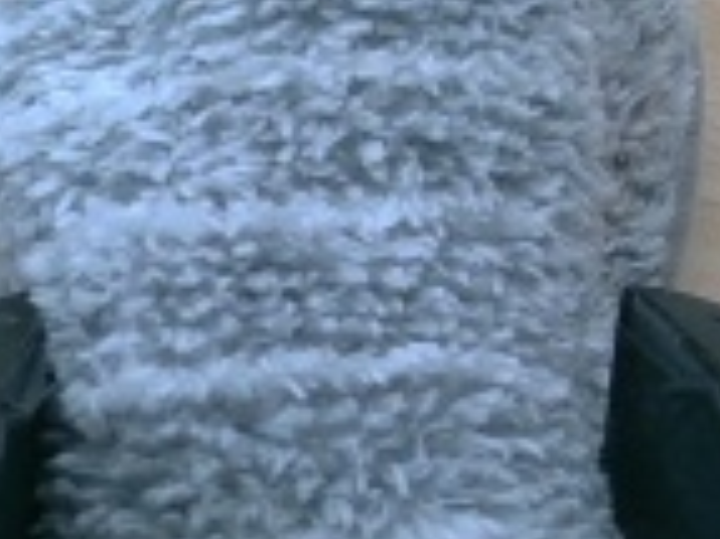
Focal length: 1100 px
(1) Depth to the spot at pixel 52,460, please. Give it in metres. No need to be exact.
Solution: ~0.08 metres.
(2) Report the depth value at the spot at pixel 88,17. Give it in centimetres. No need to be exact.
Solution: ~9 centimetres.
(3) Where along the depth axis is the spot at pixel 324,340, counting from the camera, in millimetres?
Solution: ~83 millimetres.
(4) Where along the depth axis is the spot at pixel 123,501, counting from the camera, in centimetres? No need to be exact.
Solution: ~8 centimetres.
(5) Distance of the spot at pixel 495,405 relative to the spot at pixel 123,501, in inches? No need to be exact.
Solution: ~1 inch.
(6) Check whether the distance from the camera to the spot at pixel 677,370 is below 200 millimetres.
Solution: Yes.
